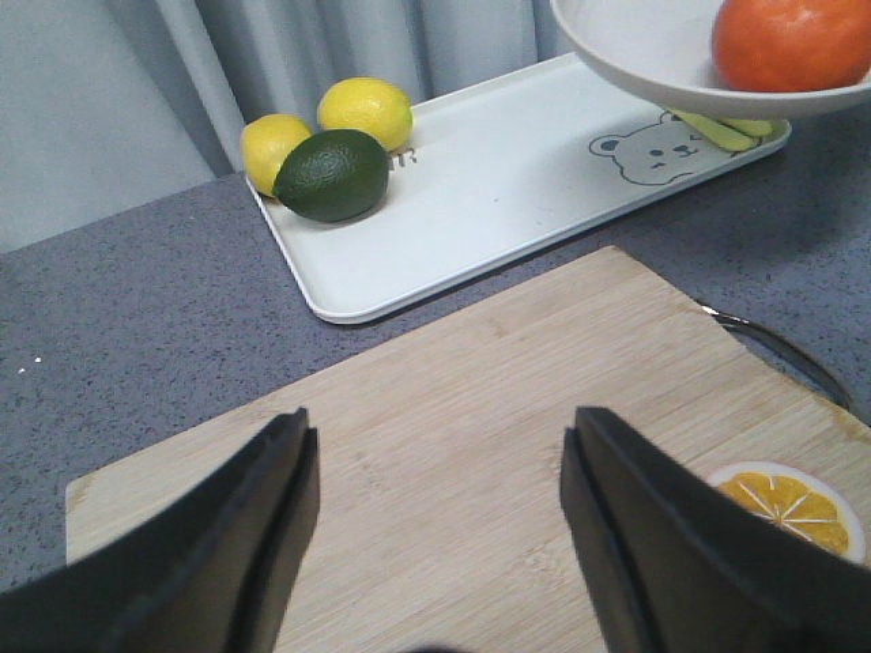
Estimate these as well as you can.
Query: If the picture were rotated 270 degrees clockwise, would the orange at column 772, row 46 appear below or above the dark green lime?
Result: above
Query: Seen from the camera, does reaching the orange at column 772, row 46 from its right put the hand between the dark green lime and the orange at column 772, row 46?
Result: no
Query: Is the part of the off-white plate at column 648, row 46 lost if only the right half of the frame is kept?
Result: no
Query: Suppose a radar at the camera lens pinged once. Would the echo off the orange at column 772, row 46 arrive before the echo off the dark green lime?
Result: yes
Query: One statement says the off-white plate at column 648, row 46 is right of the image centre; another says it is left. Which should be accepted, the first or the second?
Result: the first
